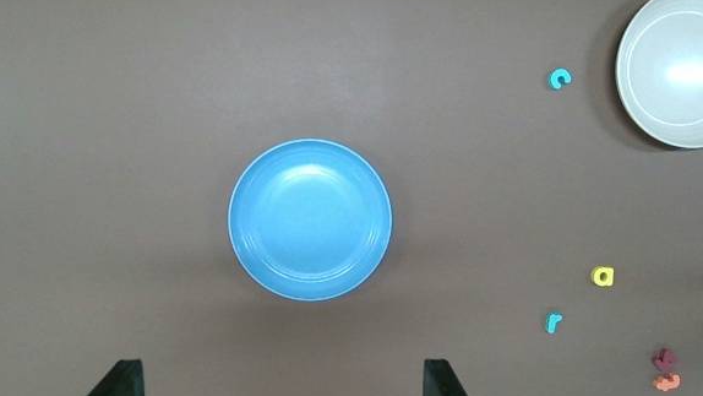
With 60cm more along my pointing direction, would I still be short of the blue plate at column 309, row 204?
No.

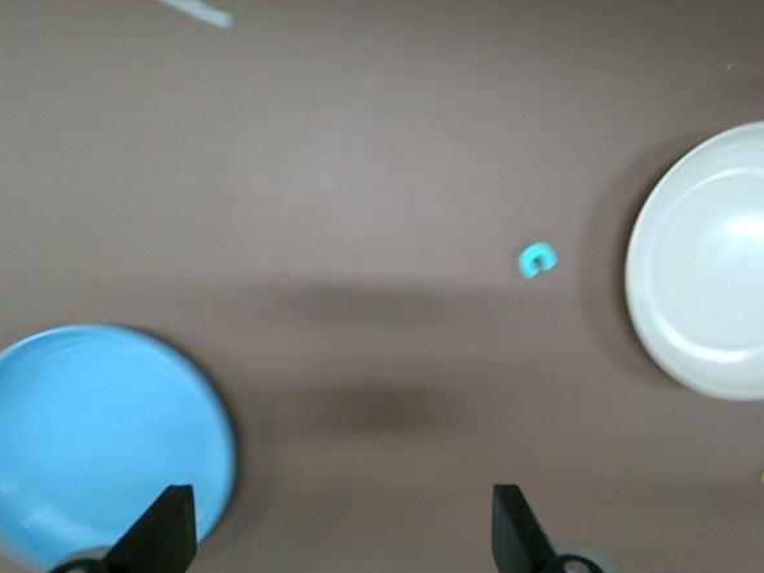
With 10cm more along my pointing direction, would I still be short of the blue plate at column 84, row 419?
Yes.

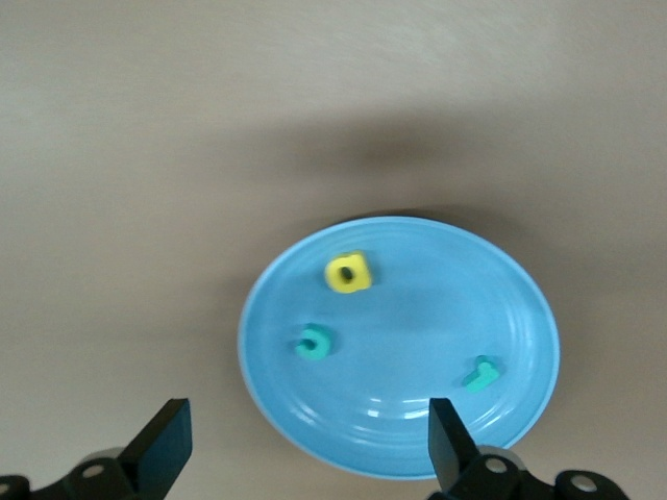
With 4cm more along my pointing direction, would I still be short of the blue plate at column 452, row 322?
Yes.

